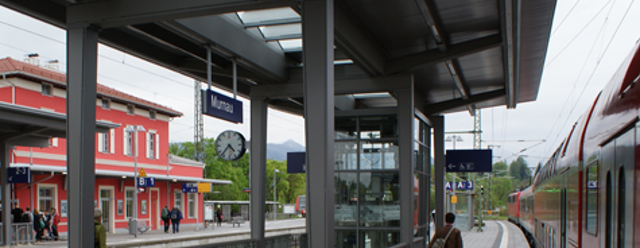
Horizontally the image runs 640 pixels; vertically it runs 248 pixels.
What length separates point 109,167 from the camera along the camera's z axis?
3645cm

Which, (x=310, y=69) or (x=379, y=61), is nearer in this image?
(x=310, y=69)

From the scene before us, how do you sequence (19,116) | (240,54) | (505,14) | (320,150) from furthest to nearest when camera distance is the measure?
1. (19,116)
2. (240,54)
3. (505,14)
4. (320,150)

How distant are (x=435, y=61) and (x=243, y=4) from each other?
18.0 ft

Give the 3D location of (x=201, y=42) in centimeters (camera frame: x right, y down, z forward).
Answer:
(-186, -128, 1033)

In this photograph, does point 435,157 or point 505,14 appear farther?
point 435,157

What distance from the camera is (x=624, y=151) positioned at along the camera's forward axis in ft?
16.0

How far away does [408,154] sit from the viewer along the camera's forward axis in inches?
538

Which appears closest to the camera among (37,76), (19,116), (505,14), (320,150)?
(320,150)

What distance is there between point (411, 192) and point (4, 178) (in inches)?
590

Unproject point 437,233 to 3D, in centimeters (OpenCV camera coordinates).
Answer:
(167, 157, 958)

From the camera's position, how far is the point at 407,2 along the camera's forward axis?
994cm

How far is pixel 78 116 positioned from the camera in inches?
313

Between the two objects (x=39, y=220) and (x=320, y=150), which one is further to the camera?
(x=39, y=220)

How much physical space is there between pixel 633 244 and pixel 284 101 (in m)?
12.6

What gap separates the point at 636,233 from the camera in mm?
4290

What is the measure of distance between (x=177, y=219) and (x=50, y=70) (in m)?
12.2

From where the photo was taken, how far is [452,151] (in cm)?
1989

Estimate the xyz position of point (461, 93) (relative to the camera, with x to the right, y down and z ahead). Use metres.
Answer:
(3.82, -0.82, 18.20)

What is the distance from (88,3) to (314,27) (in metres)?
2.95

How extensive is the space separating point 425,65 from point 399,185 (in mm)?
2865

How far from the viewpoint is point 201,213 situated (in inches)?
1880

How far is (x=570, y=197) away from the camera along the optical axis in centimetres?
927
